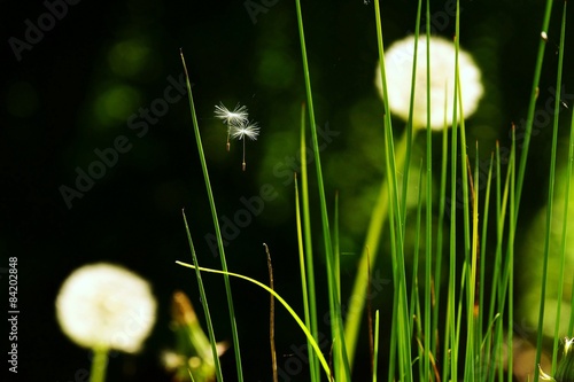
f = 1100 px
**Question:** What's the thin plant stem at x=279, y=299's width, in millimeters? Tell me briefly.
**Answer:** The thin plant stem at x=279, y=299: about 2 millimeters.

